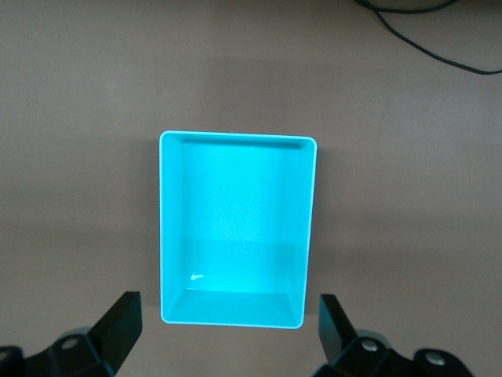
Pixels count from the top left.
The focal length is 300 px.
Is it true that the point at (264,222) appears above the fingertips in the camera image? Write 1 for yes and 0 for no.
1.

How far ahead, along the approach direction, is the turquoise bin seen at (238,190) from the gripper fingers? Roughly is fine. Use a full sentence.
The axial distance from the jaws to the turquoise bin is 16 inches.

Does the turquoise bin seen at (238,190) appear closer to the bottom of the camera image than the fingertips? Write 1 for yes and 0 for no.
0.

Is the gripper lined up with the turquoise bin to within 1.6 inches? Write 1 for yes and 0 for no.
1

